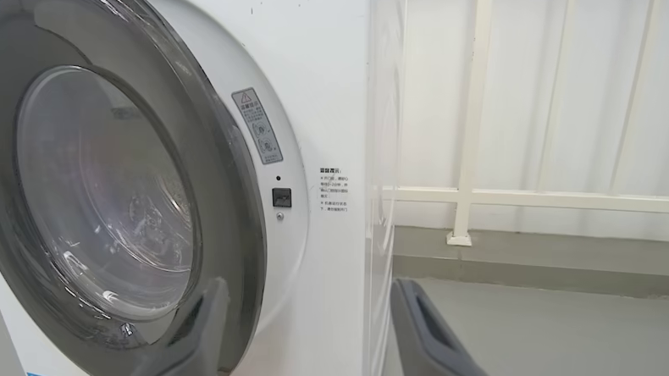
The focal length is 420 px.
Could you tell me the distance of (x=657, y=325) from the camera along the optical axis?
3.448 feet

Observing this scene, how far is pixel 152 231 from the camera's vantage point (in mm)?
558

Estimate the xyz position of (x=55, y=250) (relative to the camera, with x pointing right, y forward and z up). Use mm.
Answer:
(-399, 551, -85)

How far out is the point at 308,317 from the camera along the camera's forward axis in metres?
0.490

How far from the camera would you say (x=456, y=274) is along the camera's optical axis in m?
1.285

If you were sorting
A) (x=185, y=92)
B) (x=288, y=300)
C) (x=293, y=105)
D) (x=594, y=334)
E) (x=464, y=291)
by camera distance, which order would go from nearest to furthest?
(x=185, y=92) < (x=293, y=105) < (x=288, y=300) < (x=594, y=334) < (x=464, y=291)

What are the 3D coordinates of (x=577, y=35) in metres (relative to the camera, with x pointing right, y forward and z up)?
(0.689, 1.323, 0.427)

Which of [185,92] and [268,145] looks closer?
[185,92]

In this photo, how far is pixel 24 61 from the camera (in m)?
0.452

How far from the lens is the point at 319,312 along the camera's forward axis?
0.486 m

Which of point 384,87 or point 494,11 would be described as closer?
point 384,87

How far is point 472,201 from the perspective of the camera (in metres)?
1.363

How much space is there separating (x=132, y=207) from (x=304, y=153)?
10.87 inches

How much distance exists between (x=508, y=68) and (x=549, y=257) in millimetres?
590

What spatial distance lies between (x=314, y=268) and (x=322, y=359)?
0.126m

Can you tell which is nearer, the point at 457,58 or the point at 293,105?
the point at 293,105

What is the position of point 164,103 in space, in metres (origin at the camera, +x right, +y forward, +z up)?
(-0.153, 0.377, 0.076)

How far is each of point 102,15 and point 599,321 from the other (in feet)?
3.995

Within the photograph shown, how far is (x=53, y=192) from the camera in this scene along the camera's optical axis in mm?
560

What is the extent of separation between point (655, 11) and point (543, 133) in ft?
1.290

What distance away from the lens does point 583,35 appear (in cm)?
132.2

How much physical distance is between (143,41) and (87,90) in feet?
0.569

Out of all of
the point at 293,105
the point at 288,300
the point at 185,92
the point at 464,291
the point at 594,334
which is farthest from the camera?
the point at 464,291
